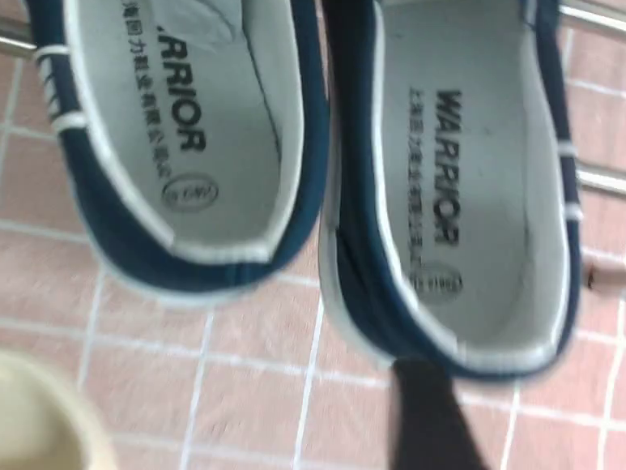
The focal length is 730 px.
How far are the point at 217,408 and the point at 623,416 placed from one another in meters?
0.190

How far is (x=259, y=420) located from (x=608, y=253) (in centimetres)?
17.8

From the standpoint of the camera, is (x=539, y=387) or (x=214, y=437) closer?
(x=214, y=437)

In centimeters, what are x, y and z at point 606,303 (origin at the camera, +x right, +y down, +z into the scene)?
(13.4, 3.2, 35.5)

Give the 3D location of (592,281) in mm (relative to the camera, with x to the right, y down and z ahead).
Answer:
(127, 21, 352)

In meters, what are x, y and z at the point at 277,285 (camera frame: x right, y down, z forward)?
(-0.015, 0.022, 0.314)

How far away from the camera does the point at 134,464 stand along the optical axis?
0.296 meters

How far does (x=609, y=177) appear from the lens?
13.92 inches

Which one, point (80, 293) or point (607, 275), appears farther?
point (607, 275)

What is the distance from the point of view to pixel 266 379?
0.311m

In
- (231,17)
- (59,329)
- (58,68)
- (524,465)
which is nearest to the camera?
(58,68)

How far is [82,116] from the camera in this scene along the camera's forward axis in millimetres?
153

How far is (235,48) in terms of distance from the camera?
175 millimetres

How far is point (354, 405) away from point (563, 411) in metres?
0.099

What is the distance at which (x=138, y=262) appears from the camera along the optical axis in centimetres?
15.9

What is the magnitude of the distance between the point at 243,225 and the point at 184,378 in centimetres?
15.0

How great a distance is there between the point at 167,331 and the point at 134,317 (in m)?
0.015

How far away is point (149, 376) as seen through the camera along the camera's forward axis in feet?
0.977

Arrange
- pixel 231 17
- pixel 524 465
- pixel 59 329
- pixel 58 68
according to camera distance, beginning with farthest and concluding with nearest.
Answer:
pixel 524 465 > pixel 59 329 > pixel 231 17 > pixel 58 68

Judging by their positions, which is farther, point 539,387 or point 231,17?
point 539,387

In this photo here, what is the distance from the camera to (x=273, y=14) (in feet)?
0.550

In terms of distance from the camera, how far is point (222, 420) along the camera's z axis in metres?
0.306

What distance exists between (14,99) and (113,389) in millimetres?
124
